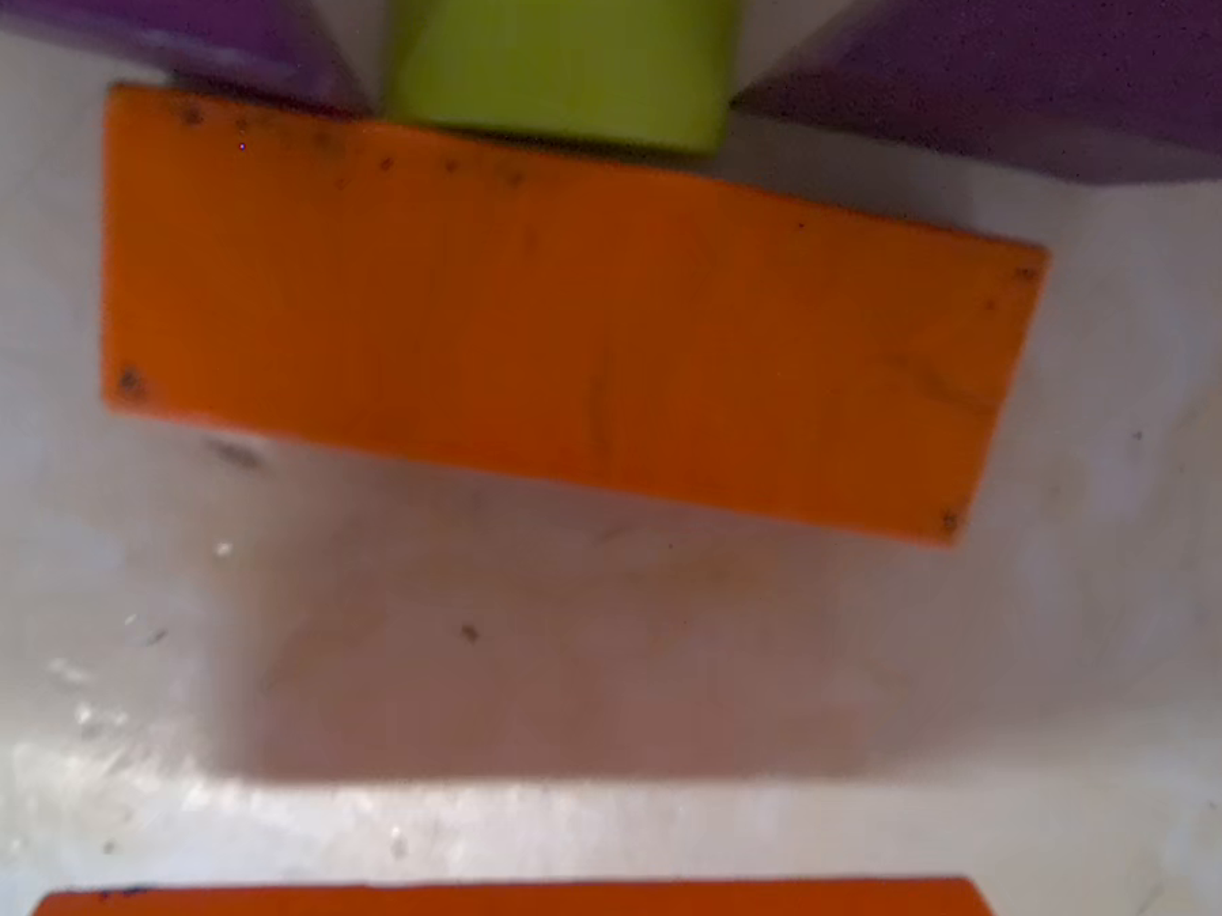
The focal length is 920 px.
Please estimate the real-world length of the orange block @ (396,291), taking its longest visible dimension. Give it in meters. 0.090
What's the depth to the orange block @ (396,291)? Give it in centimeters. 9.0
